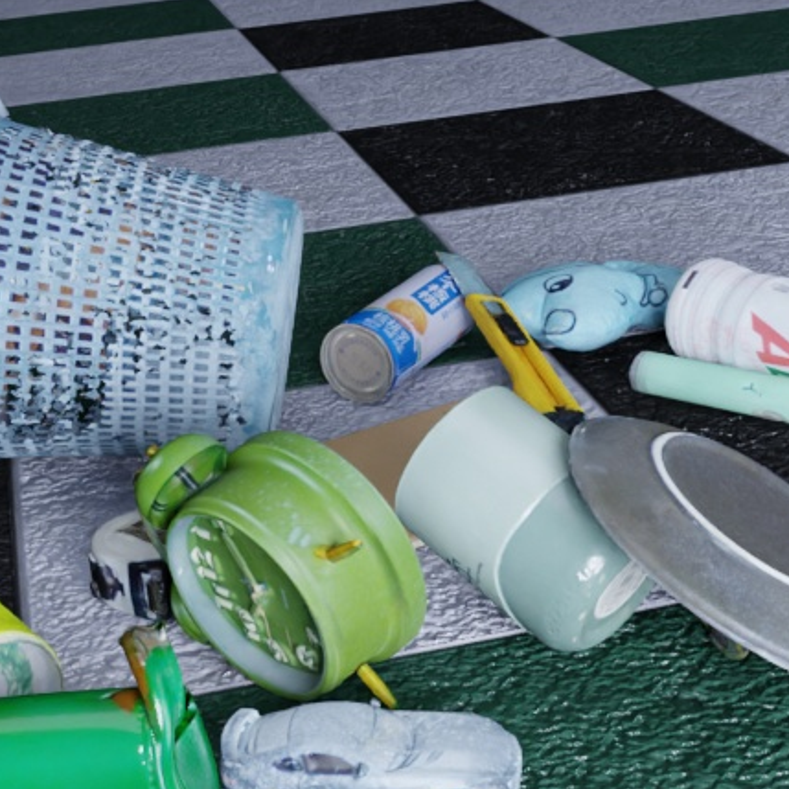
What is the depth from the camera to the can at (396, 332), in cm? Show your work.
Opposite edges: (335, 391), (469, 285)
Real span parallel to the image plane ~ 11.2 cm
Span in pixels = sqrt((469 - 335)**2 + (391 - 285)**2) = 171 px
Focal length ~ 1690 px
Distance = focal length * real span / span in pixels = 1690 * 11.2 / 171 = 110.7 cm
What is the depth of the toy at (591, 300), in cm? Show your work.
Opposite edges: (502, 292), (676, 281)
Real span parallel to the image plane ~ 11.7 cm
Span in pixels = sqrt((676 - 502)**2 + (292 - 281)**2) = 174 px
Distance = focal length * real span / span in pixels = 1690 * 11.7 / 174 = 113.6 cm
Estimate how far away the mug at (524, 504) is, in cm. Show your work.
Opposite edges: (428, 429), (636, 610)
Real span parallel to the image plane ~ 12.8 cm
Span in pixels = sqrt((636 - 428)**2 + (610 - 429)**2) = 276 px
Distance = focal length * real span / span in pixels = 1690 * 12.8 / 276 = 78.4 cm
